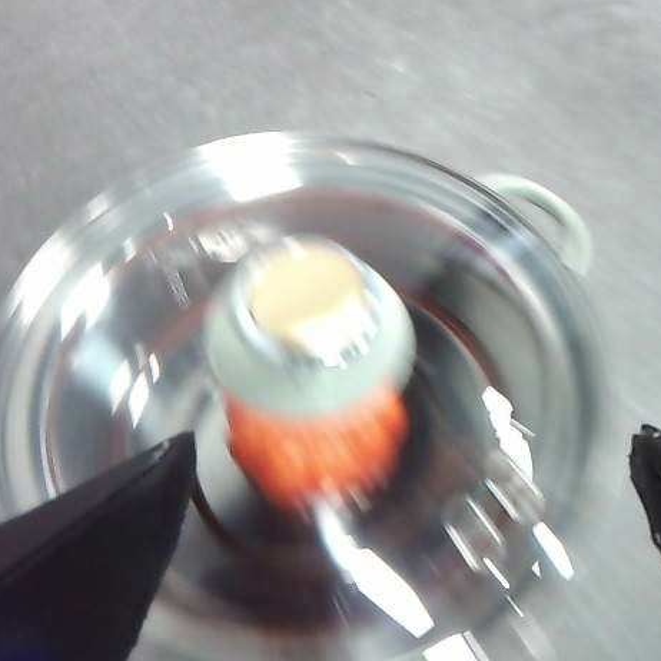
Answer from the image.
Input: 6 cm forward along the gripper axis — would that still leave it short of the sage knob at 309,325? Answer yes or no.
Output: Yes.
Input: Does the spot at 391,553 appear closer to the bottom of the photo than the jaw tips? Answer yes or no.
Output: Yes.
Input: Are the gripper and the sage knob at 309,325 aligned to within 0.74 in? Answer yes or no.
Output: No.
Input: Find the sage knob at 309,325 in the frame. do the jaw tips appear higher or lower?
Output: Lower.
